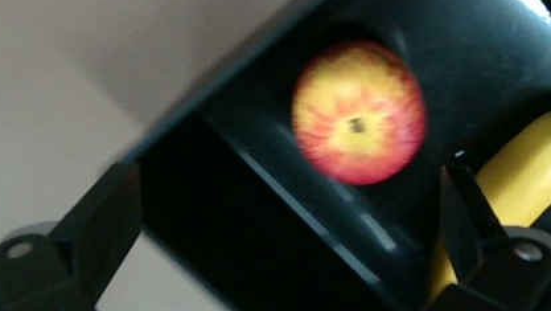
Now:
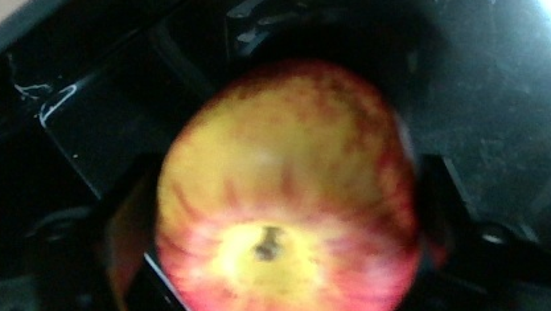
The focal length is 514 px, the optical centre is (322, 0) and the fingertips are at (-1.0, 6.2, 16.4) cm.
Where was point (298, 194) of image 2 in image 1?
[369, 98]
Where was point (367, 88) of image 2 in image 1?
[386, 50]
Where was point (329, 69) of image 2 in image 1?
[367, 43]
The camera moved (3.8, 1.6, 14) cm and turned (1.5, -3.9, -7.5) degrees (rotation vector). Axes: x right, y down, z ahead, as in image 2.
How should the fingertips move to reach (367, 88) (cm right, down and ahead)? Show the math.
Match in image 1: (386, 50)
Lens distortion: small
With the camera's turn undone = (386, 50) rotated by (-1.5, 3.9, 7.5) degrees = (414, 75)
Shift in x = 414 − 367 = 47 px
Pixels from centre = 414 − 322 = 92 px
Depth = (focal length × move right − pixels from centre × move ahead) ÷ shift = (514 × 3.8 − 92 × 14) ÷ 47 = (1953.2 − 1288) ÷ 47 = 665.2 ÷ 47 = 14.2 cm
Right of the camera = (x − centre x) × depth ÷ focal length = (367 − 322) × 14.2 ÷ 514 = 1.2 cm
Down from the camera = (y − centre y) × depth ÷ focal length = (88 − 0) × 14.2 ÷ 514 = 2.4 cm
From the fingertips = (right, down, depth) − fingertips = (1.2, 2.4, 14.2) − (-1.0, 6.2, 16.4) = (2.2, -3.8, -2.2) cm
Between the fingers? no
